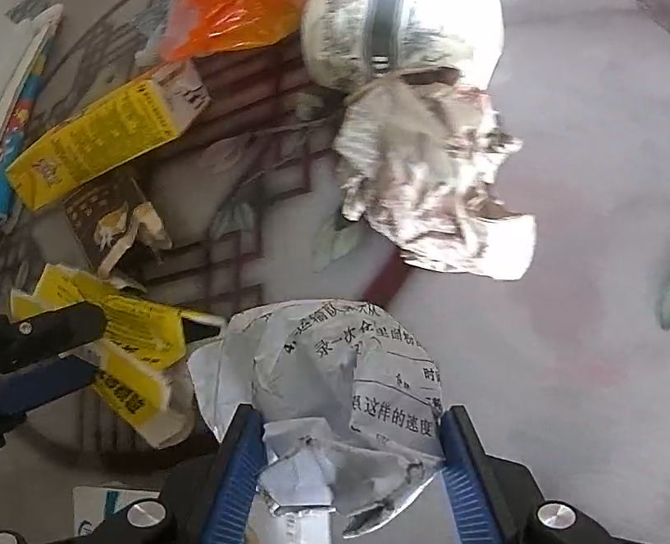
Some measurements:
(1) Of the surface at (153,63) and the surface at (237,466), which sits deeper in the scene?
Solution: the surface at (153,63)
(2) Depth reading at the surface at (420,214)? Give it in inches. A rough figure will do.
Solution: 6 inches
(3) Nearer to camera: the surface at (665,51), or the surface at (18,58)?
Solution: the surface at (665,51)
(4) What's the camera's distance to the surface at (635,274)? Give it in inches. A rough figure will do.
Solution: 7 inches
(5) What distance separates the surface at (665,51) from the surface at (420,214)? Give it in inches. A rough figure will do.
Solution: 6 inches
